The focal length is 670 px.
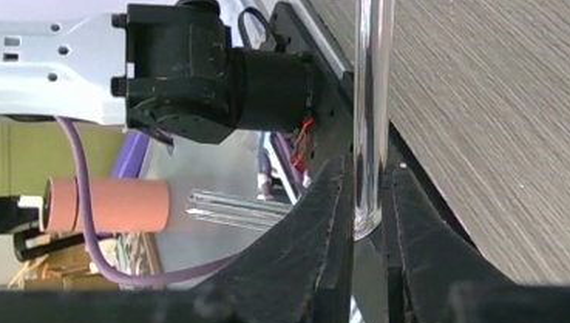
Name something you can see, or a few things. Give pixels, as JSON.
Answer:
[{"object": "clear tube", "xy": [379, 5]}]

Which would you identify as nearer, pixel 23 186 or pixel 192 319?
pixel 192 319

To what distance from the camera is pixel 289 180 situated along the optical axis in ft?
1.835

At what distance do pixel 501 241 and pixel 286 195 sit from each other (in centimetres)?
25.0

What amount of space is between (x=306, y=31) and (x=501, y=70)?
227 millimetres

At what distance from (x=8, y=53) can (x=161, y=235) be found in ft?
1.534

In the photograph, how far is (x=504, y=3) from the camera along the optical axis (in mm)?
346

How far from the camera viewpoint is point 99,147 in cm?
84.9

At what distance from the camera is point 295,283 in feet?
0.267

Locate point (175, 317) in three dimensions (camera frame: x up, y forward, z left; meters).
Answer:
(-0.008, 0.035, 0.005)

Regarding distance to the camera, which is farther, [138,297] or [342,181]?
[342,181]

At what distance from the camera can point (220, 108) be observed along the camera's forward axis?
46.7 cm

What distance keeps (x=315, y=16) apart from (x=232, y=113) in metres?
0.122

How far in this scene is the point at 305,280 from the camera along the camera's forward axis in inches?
3.24

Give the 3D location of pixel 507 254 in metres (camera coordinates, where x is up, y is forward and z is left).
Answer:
(-0.048, 0.337, -0.115)

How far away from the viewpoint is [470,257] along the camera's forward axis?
0.089m

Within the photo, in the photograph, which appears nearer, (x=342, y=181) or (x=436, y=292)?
(x=436, y=292)

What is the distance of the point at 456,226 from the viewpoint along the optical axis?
14.77 inches
